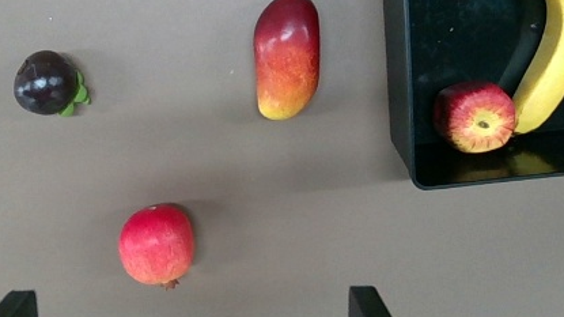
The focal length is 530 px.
Operator: Still short of the apple @ (474, 112) after the jaws advance 0.2 metres straight ahead? Answer yes or no.
Robot: yes
Operator: Would a 0.27 metres advance of the TCP along its approach vector fall short of the pomegranate @ (158, 244)? Answer yes or no.
Robot: yes
Operator: how much do we shift the wrist sideways to center the fingers on the apple @ (474, 112)
A rough figure will do.
Robot: 0.24 metres to the right
Operator: Find the left/right offset of the pomegranate @ (158, 244) relative to the tips of the gripper. A rough figure will do.
Robot: 0.06 metres to the left
